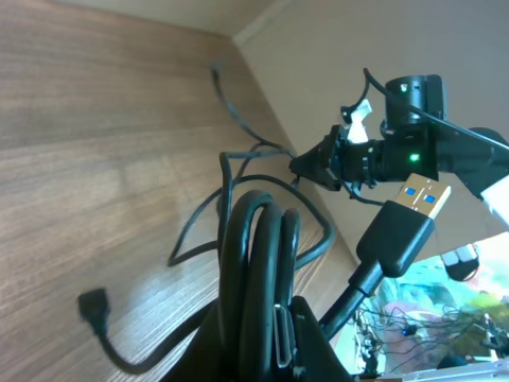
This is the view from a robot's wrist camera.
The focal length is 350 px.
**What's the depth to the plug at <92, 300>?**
about 0.391 meters

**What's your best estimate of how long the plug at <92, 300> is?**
about 0.050 meters

